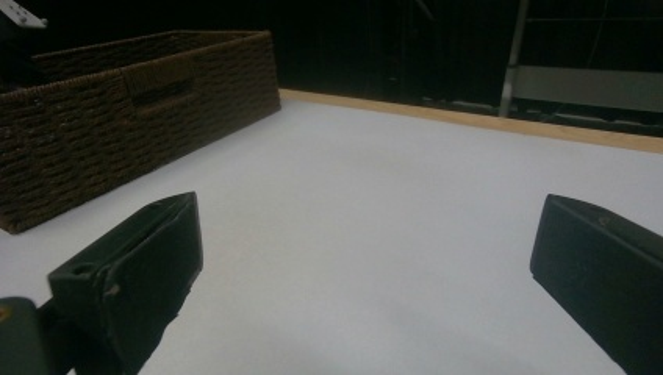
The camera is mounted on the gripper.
more remote of the point at (252, 188) and the point at (529, 71): the point at (529, 71)
camera depth of the basket at (118, 117): 365 mm
estimated 3D distance, the point at (252, 188) to the basket at (118, 117): 166 mm
farther of the point at (659, 232) and the point at (24, 113): the point at (24, 113)
the point at (529, 58) depth (from camera): 1634 mm
the point at (507, 221) camera distance: 281 mm
